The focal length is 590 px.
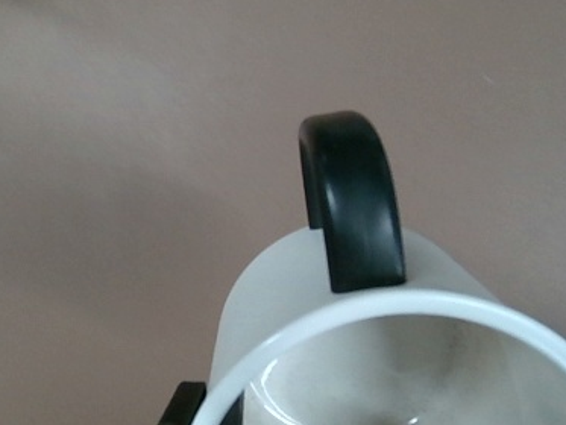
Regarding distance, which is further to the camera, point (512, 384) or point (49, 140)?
point (49, 140)

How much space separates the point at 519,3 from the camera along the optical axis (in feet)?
1.375

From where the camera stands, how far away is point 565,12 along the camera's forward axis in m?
0.417

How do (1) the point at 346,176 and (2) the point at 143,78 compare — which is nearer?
(1) the point at 346,176

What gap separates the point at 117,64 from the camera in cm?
44.0

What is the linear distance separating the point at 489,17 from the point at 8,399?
0.463m

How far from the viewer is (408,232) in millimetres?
182

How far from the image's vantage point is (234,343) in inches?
5.38

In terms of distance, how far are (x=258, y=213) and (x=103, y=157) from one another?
4.98 inches

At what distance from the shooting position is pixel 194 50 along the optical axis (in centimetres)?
43.6

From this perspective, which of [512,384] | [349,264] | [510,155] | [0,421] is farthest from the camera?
[0,421]

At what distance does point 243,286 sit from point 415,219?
0.278 metres

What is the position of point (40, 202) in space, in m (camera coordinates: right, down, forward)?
(-0.190, -0.008, 0.447)

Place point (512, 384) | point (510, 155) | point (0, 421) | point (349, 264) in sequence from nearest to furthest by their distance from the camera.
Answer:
1. point (349, 264)
2. point (512, 384)
3. point (510, 155)
4. point (0, 421)

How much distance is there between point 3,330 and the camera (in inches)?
17.76

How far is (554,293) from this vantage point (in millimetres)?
423

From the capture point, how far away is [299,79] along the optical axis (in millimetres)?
431

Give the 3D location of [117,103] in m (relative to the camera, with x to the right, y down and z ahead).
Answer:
(-0.126, -0.083, 0.441)

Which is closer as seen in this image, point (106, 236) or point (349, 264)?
point (349, 264)

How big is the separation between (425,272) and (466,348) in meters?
0.072

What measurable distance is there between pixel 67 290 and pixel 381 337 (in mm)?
314

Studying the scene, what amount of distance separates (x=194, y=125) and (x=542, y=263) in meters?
0.267

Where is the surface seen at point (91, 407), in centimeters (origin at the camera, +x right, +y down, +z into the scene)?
(-14.9, 15.2, 44.8)
